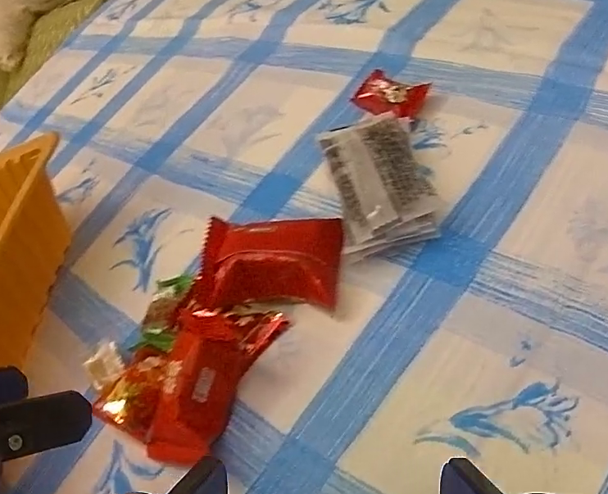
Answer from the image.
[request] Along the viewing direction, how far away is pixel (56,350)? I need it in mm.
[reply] ~330 mm.
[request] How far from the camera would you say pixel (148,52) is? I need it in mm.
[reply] ~538 mm.
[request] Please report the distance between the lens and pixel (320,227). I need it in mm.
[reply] ~272 mm.
